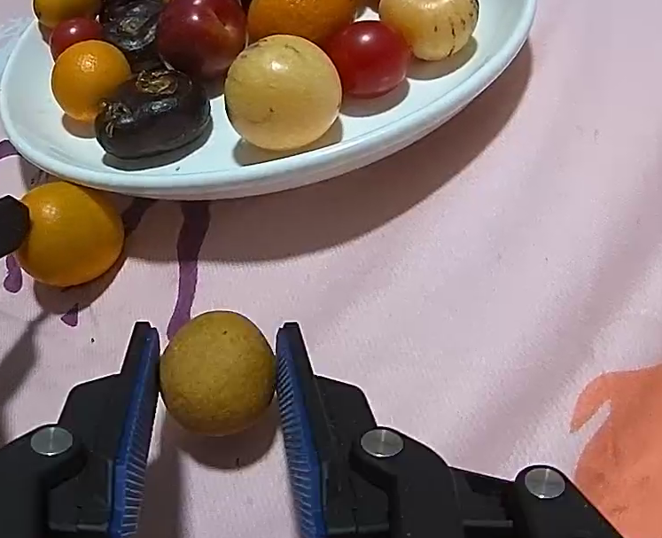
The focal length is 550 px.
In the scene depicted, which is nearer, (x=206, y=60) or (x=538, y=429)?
(x=538, y=429)

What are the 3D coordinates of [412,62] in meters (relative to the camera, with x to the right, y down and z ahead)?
(0.036, -0.083, 0.211)

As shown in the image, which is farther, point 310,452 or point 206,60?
point 206,60

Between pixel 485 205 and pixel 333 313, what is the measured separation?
61mm

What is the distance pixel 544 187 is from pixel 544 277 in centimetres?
3.6

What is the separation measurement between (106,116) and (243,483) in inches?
5.53

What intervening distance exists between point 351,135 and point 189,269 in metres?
0.074

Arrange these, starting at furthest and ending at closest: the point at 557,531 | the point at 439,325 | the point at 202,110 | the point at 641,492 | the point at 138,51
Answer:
the point at 138,51
the point at 202,110
the point at 439,325
the point at 641,492
the point at 557,531

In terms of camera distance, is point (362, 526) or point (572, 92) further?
point (572, 92)

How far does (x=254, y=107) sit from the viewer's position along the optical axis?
16.9 centimetres

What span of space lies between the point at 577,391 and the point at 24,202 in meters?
0.175

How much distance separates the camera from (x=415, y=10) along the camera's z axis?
18.9cm

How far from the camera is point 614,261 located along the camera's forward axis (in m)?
0.148

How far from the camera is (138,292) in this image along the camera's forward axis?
0.175 metres

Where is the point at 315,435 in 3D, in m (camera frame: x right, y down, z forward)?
(-0.002, 0.027, 0.087)

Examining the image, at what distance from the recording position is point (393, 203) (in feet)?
0.593

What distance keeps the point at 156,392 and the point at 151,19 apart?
194mm

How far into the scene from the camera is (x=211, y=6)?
201 millimetres

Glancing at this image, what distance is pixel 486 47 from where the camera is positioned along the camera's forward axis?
0.198 meters

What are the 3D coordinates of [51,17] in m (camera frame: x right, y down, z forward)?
(-0.141, -0.130, 0.234)

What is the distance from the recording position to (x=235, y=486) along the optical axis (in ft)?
0.436

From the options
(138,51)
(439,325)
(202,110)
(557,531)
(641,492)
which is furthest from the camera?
(138,51)

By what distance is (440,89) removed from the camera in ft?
0.650
